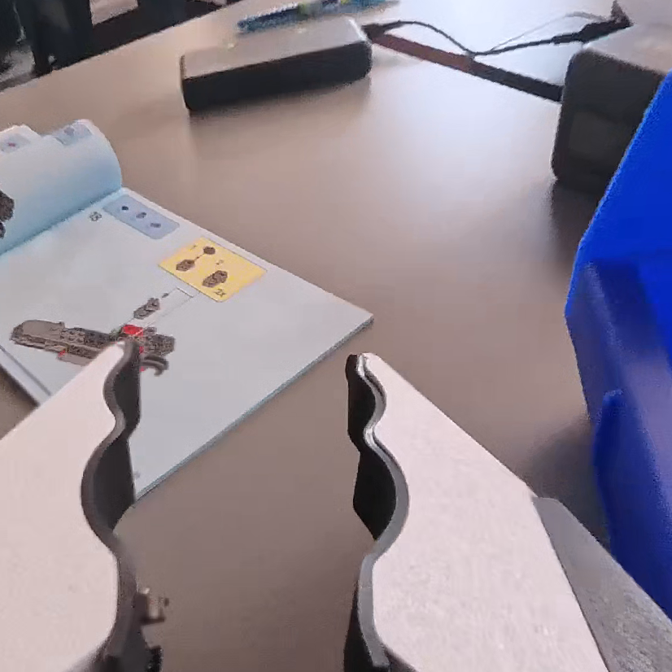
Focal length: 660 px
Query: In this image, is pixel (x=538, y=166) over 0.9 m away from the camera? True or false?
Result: False
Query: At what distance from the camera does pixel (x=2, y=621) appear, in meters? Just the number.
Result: 0.066
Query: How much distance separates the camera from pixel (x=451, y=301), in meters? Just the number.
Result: 0.289
